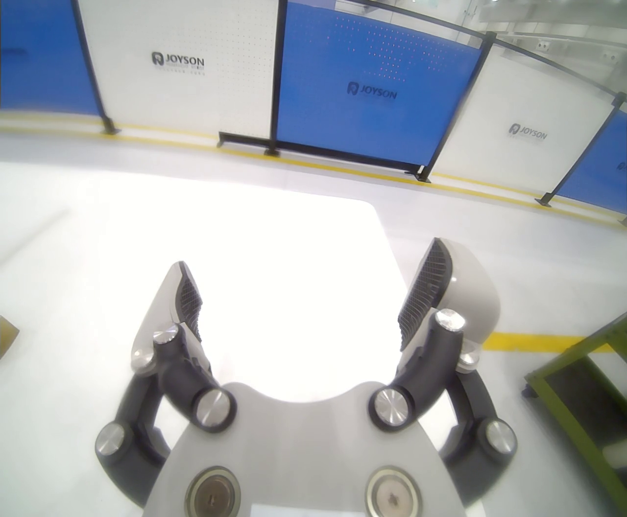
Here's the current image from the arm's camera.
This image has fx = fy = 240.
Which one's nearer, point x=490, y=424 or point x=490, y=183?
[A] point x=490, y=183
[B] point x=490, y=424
B

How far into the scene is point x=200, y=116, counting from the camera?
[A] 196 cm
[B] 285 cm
A

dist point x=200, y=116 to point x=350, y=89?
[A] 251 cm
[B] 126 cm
B

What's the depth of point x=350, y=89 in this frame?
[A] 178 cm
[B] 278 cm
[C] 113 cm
A

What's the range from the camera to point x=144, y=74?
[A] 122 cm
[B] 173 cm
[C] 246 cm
B

